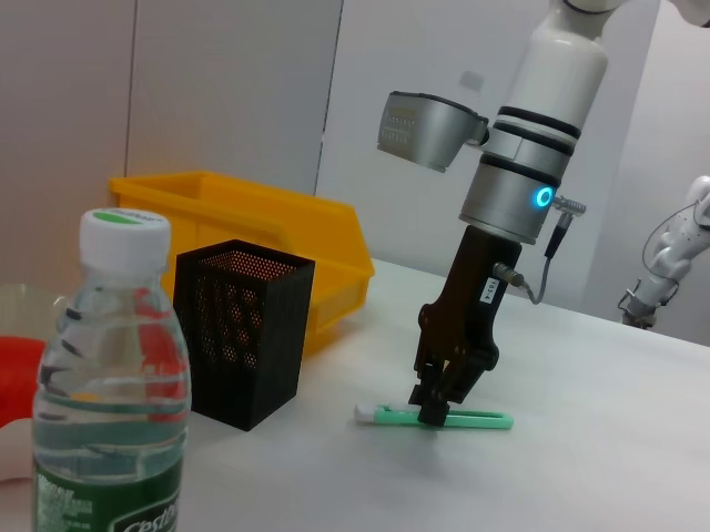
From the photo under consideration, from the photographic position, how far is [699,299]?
8.130 ft

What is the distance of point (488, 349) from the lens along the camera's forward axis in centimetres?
46.8

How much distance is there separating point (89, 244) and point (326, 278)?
1.444ft

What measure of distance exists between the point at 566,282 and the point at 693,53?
1.91m

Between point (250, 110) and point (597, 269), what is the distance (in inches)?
85.84

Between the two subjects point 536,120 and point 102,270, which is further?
point 536,120

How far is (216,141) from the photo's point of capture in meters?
0.75

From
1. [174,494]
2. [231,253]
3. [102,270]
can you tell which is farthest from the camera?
[231,253]

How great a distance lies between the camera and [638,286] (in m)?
2.03

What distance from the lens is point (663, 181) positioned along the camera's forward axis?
2518 mm

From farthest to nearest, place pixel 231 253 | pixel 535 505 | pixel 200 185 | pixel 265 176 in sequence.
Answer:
pixel 265 176
pixel 200 185
pixel 231 253
pixel 535 505

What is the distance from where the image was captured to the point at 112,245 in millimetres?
242

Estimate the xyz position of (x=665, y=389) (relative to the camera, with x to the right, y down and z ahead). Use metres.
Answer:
(0.305, 0.116, 0.655)

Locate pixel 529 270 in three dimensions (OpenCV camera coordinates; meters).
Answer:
(0.251, 0.003, 0.935)

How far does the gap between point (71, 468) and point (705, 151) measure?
103.92 inches

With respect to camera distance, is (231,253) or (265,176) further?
(265,176)

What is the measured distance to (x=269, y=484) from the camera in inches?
16.03

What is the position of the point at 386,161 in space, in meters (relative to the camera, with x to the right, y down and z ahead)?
(0.056, -0.155, 0.966)

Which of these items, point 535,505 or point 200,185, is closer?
point 535,505

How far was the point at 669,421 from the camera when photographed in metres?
0.59

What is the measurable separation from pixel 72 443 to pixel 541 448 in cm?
35.7

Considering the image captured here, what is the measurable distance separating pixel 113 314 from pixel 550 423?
0.40 m

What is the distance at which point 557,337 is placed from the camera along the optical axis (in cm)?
75.4
